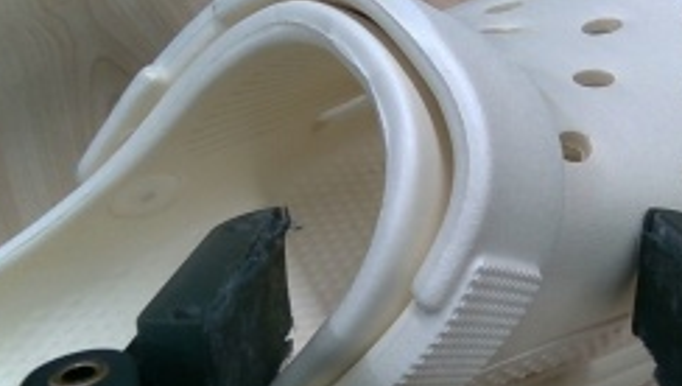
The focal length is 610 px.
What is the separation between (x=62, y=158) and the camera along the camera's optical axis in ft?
0.790

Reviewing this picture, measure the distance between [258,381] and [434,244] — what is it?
30mm

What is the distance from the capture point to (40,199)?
9.08 inches

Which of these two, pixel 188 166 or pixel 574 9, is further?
pixel 188 166

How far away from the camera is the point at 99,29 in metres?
0.285

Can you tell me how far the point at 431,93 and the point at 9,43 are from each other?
0.271 meters

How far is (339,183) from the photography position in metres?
0.158

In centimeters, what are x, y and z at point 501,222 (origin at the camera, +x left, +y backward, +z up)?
(-2.3, -8.3, -0.4)

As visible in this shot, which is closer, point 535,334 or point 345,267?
point 535,334

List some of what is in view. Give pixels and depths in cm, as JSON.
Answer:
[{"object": "heel strap", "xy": [412, 166], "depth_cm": 7.9}]

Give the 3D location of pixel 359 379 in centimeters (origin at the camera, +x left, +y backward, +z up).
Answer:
(-0.3, -8.7, -2.7)

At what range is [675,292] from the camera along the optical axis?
7.6 centimetres

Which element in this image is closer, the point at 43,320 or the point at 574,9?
the point at 574,9

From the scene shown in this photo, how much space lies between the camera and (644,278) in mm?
84

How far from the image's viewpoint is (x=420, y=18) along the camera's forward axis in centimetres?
8.6

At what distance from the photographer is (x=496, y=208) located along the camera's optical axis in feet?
0.271

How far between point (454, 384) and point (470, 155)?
0.119 feet

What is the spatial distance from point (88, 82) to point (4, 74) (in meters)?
0.045
